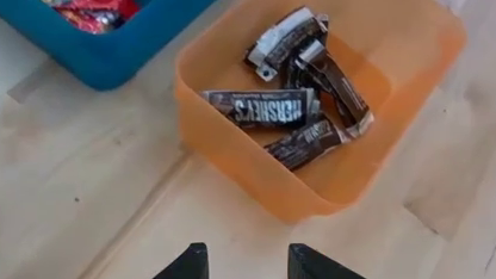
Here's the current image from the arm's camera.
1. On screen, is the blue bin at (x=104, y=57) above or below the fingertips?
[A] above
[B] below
[A] above
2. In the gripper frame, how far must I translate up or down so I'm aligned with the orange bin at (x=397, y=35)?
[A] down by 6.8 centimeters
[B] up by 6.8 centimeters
[B] up by 6.8 centimeters
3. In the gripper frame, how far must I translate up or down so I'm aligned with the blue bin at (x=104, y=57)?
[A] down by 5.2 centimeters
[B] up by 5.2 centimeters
[B] up by 5.2 centimeters
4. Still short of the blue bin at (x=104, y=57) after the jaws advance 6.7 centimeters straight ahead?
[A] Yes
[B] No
[A] Yes
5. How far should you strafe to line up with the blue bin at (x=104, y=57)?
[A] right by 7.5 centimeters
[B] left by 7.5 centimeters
[B] left by 7.5 centimeters
